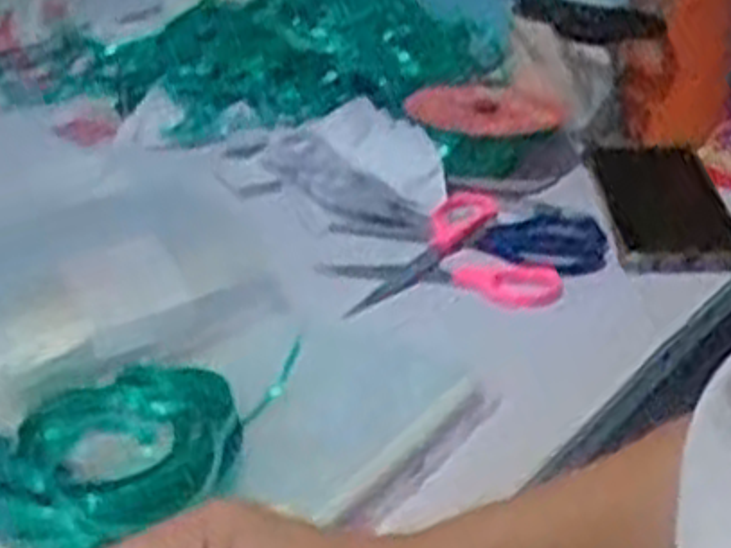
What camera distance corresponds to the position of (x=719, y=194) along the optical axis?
87.3 cm

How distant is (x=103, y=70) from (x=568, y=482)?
69.5 cm

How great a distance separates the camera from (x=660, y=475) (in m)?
0.506

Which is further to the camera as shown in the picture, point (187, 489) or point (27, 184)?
point (27, 184)

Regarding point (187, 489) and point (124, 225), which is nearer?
point (187, 489)

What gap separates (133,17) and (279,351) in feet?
1.729

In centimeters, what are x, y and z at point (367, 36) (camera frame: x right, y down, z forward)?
(0.2, -19.9, 109.7)

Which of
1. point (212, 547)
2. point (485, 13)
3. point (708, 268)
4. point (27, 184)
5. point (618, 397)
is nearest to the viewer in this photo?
point (212, 547)

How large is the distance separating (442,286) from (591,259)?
97 mm

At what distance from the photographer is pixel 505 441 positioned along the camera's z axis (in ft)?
2.074

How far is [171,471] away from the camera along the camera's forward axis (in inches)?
23.06

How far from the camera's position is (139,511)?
0.565m

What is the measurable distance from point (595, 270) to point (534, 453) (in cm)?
17.9

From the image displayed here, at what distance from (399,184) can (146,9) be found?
406 millimetres

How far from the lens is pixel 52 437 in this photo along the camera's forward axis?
23.39 inches

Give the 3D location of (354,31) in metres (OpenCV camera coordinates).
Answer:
(-0.009, -0.205, 1.103)

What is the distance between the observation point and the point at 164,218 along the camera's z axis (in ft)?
2.738

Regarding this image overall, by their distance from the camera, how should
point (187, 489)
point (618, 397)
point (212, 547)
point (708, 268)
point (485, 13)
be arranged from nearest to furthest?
point (212, 547) < point (187, 489) < point (618, 397) < point (708, 268) < point (485, 13)

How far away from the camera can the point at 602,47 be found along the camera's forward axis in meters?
0.901

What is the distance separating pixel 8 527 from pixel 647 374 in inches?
12.96

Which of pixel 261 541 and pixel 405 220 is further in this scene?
pixel 405 220

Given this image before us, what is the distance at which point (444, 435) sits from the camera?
627 mm

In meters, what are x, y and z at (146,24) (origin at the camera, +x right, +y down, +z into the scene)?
(-0.190, -0.217, 1.147)
